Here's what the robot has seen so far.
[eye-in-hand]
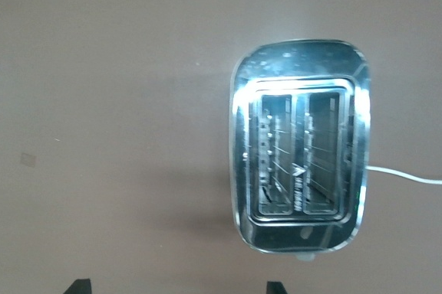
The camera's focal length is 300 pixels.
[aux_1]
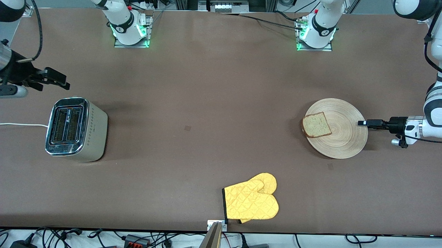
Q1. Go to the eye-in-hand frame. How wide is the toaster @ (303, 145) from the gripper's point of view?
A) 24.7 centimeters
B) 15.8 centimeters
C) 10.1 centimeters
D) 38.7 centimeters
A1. B) 15.8 centimeters

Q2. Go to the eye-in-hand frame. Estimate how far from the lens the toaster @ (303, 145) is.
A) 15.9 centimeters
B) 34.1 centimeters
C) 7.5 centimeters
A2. B) 34.1 centimeters

